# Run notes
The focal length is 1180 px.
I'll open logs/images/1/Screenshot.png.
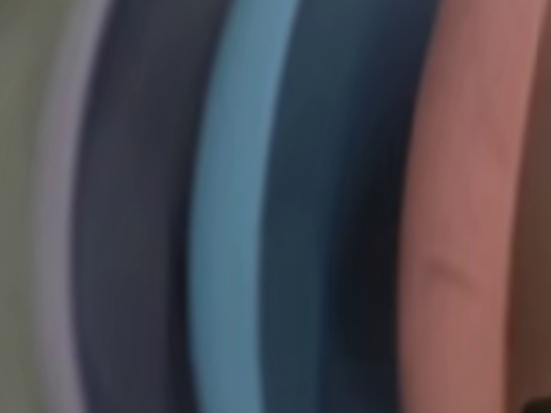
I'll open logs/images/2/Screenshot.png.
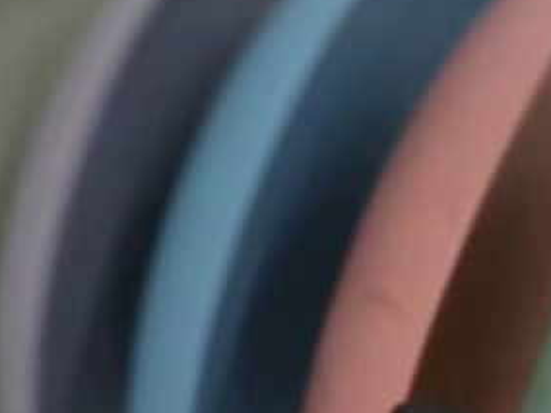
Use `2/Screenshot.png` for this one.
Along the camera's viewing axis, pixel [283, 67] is 22.6 centimeters out.
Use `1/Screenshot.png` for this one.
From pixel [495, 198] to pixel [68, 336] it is 7.9 centimeters.
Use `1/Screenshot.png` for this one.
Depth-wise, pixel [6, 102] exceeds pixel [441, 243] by 7.1 centimeters.
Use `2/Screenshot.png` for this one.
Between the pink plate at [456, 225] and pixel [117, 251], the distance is 7.8 centimeters.
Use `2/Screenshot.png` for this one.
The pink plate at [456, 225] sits 19.5 centimeters from the camera.
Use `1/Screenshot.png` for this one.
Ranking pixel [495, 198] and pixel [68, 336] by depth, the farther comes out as pixel [68, 336].
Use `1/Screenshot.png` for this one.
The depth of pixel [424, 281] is 17.0 centimeters.
